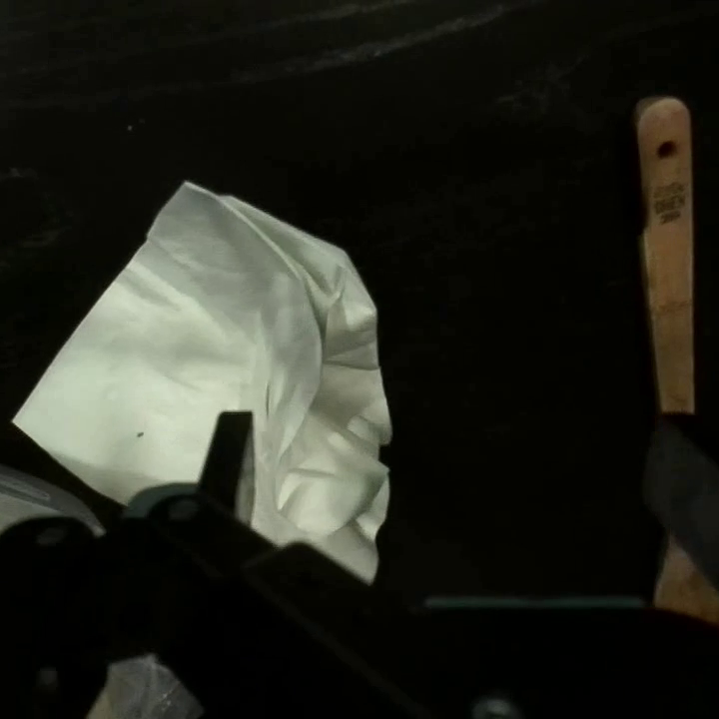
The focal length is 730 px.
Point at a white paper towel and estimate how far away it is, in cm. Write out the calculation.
Position in the image: (230, 323)
Edges: (84, 319), (388, 418)
Size in pixels = √((388 - 84)² + (418 - 319)²) = 320 px
Physical size ≈ 12.8 cm
Depth = focal length × physical size / size in pixels = 730 × 12.8 / 320 = 29.2 cm
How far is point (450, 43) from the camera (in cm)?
27.0
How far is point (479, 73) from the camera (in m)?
0.275
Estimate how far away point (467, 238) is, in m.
0.297
